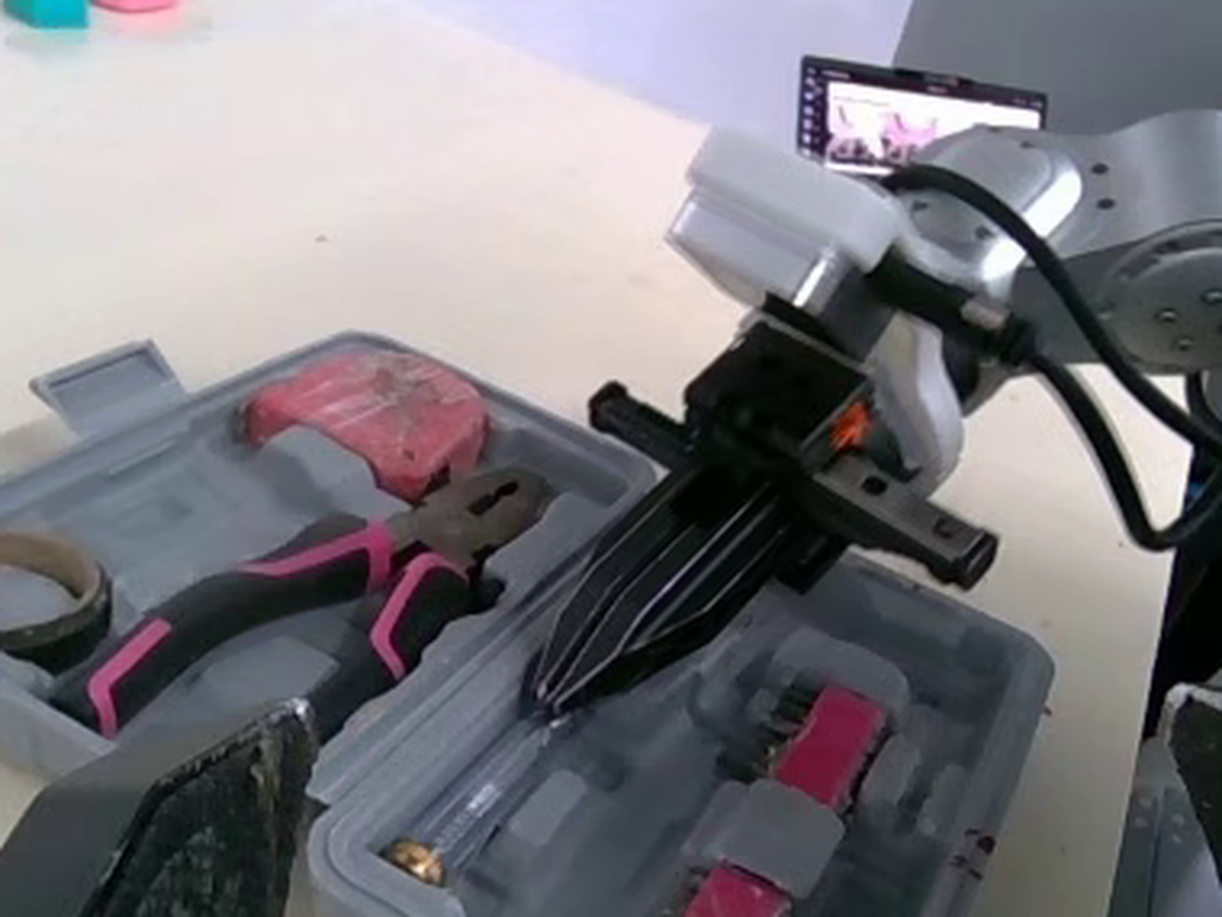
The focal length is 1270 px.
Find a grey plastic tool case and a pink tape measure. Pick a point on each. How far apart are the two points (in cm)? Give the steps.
Grey plastic tool case: pixel (934, 728), depth ≈ 31.9 cm
Pink tape measure: pixel (364, 416), depth ≈ 35.3 cm
Difference in the image plane ≈ 17.2 cm
Depth difference = 35.3 - 31.9 = 3.4 cm
Distance = √(difference in the image plane² + depth difference²) = √(17.2² + 3.4²) = 17.5 cm
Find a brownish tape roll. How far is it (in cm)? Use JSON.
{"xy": [14, 638], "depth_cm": 25.4}
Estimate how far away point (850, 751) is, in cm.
29.1
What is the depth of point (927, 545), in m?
0.28
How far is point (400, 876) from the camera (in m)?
0.23
